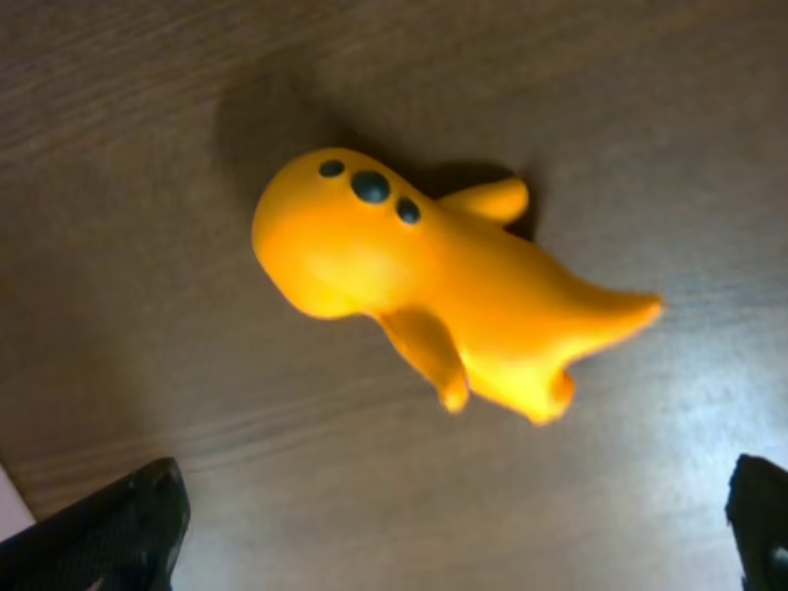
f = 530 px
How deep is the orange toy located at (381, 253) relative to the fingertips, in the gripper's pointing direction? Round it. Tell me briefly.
10 cm along the approach axis.

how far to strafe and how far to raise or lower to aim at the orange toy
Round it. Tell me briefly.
About 2 cm left and 1 cm up.

